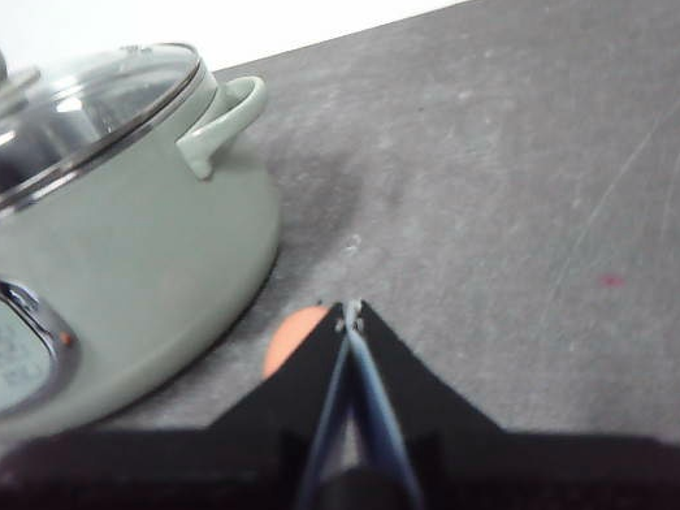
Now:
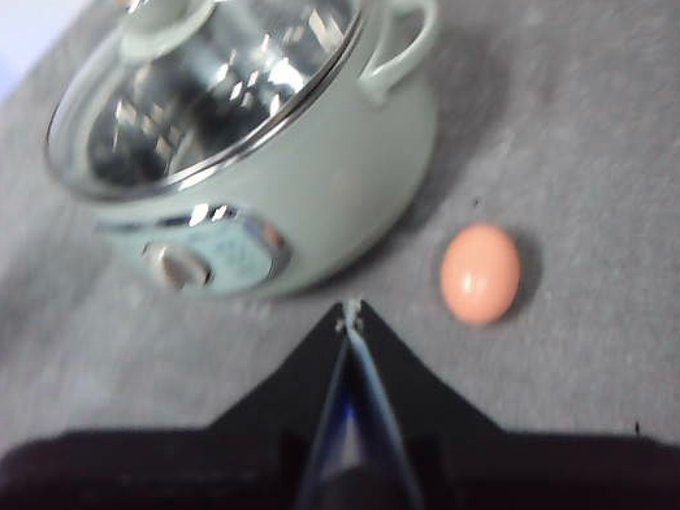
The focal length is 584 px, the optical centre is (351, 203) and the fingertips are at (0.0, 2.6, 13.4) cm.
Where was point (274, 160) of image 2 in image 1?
[63, 220]
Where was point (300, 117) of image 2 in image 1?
[99, 168]
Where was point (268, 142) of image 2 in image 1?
[54, 192]
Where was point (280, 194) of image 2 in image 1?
[68, 266]
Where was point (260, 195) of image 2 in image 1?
[43, 269]
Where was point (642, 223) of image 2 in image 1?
[485, 301]
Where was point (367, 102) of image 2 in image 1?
[188, 168]
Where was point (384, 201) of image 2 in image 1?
[207, 291]
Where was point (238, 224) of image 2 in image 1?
[8, 303]
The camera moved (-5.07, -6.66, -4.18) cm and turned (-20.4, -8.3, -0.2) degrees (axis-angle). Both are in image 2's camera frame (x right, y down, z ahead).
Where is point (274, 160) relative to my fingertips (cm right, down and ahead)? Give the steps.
In image 1: (63, 220)
Lens distortion: small
Without the rotation = (63, 220) rotated by (20.4, 8.3, 0.2) degrees = (151, 9)
Parallax in y = 9 - 160 = -151 px
Pixels from centre = 9 - 203 = -194 px
Depth = (focal length × move down - pixels from centre × move ahead) / parallax = (584 × (-6.66) - (-194) × (-4.18)) / (-151) = (-3889.44 - 810.92) / (-151) = -4700.36 / (-151) = 31.1 cm
Right of the camera = (x - centre x) × depth / focal length = (274 - 351) × 31.1 / 584 = -4.1 cm
Down from the camera = (y - centre y) × depth / focal length = (160 - 203) × 31.1 / 584 = -2.3 cm
From the fingertips = (right, down, depth) - fingertips = (-4.1, -2.3, 31.1) - (0.0, 2.6, 13.4) = (-4.1, -4.9, 17.7) cm
Between the fingers? no
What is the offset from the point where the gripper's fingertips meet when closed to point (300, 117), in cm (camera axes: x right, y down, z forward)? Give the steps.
In image 1: (99, 168)
Lens distortion: small
Without the rotation = (99, 168) rotated by (20.4, 8.3, 0.2) degrees = (178, -48)
Parallax in y = -48 - 117 = -165 px
Pixels from centre = -48 - 203 = -251 px
Depth = (focal length × move down - pixels from centre × move ahead) / parallax = (584 × (-6.66) - (-251) × (-4.18)) / (-165) = (-3889.44 - 1049.18) / (-165) = -4938.62 / (-165) = 29.9 cm
Right of the camera = (x - centre x) × depth / focal length = (300 - 351) × 29.9 / 584 = -2.6 cm
Down from the camera = (y - centre y) × depth / focal length = (117 - 203) × 29.9 / 584 = -4.4 cm
From the fingertips = (right, down, depth) - fingertips = (-2.6, -4.4, 29.9) - (0.0, 2.6, 13.4) = (-2.6, -7.0, 16.5) cm
Between the fingers? no
